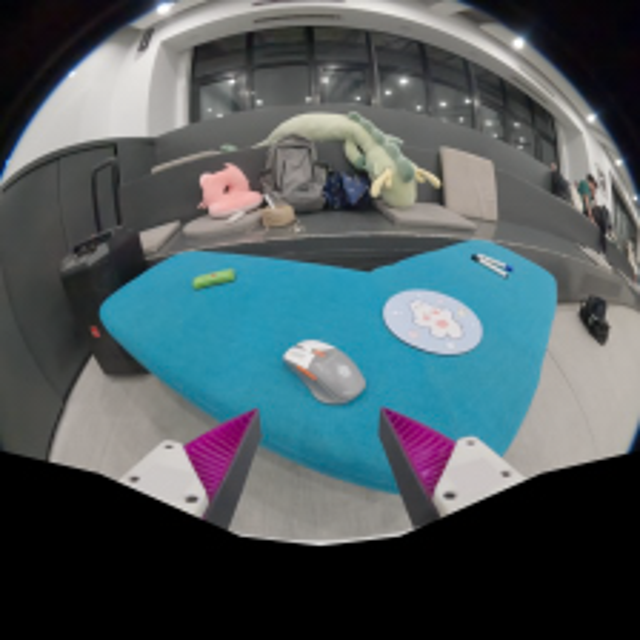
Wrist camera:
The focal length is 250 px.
Question: In which direction, left or right, would the black wheeled suitcase at (115,264) need to slide to be horizontally centred in this wrist-camera image?
a. left b. right
Answer: b.

Question: At a 80 mm opening, is the mouse too wide for the gripper fingers?
a. No b. Yes
Answer: a.

Question: Tell me whether the mouse is left or right of the black wheeled suitcase at (115,264) in the image.
a. left b. right
Answer: b.

Question: If someone slid the mouse over to the pink soft toy, would it travel up or down in the frame?
a. down b. up
Answer: b.

Question: Horizontal direction for moving the mouse to the pink soft toy? (left/right)
a. left b. right
Answer: a.

Question: Up or down in the image: which way must the black wheeled suitcase at (115,264) move to reach the mouse?
a. down b. up
Answer: a.

Question: Would carrying the black wheeled suitcase at (115,264) to the mouse move it farther from the camera or closer to the camera?
a. farther b. closer
Answer: b.

Question: Look at the black wheeled suitcase at (115,264). Is the pink soft toy closer to the camera than that, or farther?
a. closer b. farther
Answer: b.

